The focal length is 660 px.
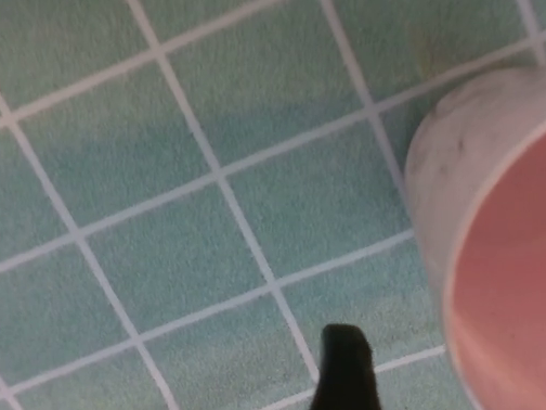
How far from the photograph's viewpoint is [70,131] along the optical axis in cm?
19.2

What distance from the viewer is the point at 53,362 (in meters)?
0.211

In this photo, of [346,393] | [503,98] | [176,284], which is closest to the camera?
[346,393]

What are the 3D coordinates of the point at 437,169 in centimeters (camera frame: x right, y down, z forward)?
(3.5, -0.8, 14.2)

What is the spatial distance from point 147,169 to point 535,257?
0.117m

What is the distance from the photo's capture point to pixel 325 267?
0.202 meters

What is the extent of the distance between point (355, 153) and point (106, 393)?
0.111 m

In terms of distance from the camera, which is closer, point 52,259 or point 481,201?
point 481,201

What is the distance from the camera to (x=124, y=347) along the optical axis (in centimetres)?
21.0

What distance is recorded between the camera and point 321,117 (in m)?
0.190

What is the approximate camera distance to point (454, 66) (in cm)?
18.7

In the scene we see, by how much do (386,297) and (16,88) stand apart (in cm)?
12.6

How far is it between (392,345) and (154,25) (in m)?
0.121

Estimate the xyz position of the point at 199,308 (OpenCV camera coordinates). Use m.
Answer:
(-0.023, 0.033, 0.206)

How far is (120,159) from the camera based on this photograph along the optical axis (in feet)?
0.635

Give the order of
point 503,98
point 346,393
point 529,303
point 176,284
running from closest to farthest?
point 346,393, point 503,98, point 529,303, point 176,284

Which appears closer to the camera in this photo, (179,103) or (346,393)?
(346,393)

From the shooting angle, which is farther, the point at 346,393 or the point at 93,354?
the point at 93,354

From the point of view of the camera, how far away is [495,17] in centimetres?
18.3

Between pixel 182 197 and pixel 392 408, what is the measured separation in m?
0.097

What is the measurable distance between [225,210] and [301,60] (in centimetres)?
4.9

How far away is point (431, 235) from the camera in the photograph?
12.7 centimetres

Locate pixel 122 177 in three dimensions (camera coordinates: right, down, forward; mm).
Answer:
(-45, -8, 195)
